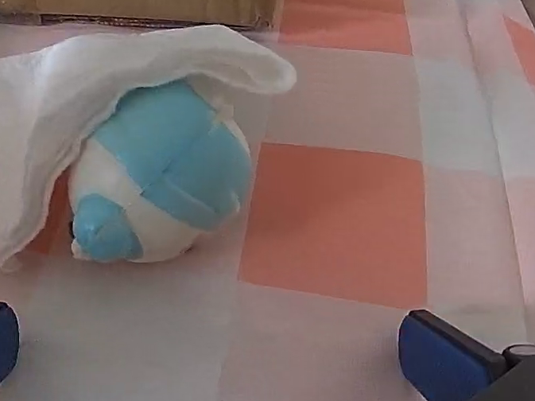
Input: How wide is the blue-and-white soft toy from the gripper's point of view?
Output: Approximately 0.045 m
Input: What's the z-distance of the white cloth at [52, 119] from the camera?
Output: Approximately 0.145 m
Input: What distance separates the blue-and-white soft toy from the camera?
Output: Approximately 0.136 m
